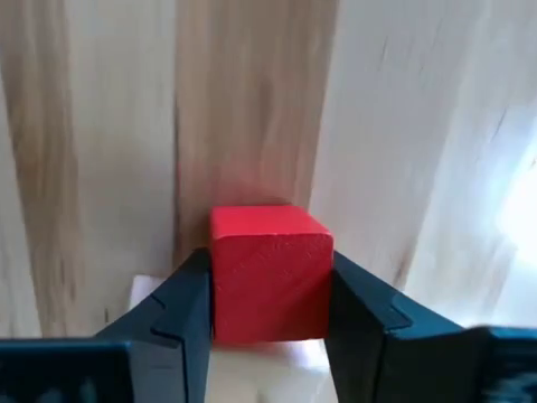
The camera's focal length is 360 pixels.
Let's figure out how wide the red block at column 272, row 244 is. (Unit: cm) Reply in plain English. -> Side to side, the width of the red block at column 272, row 244 is about 2.9 cm.
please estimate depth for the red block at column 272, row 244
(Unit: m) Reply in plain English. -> Along the camera's viewing axis, the red block at column 272, row 244 is 0.087 m out.
